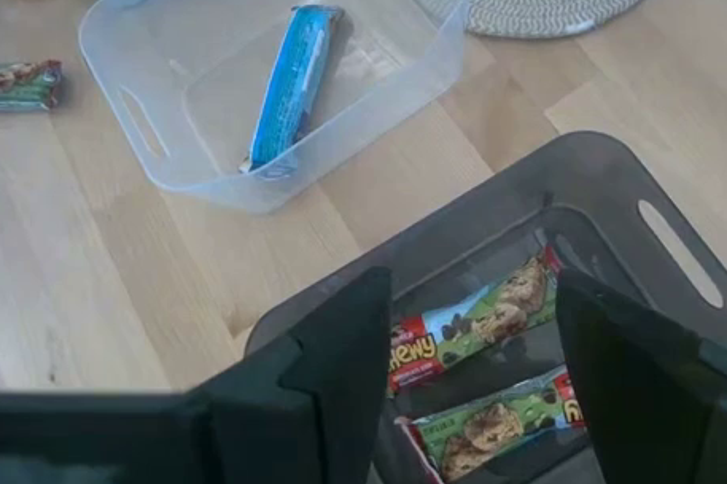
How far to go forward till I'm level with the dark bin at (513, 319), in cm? 13.8 cm
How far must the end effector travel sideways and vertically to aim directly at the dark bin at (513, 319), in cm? Right: 3.7 cm, then down: 9.1 cm
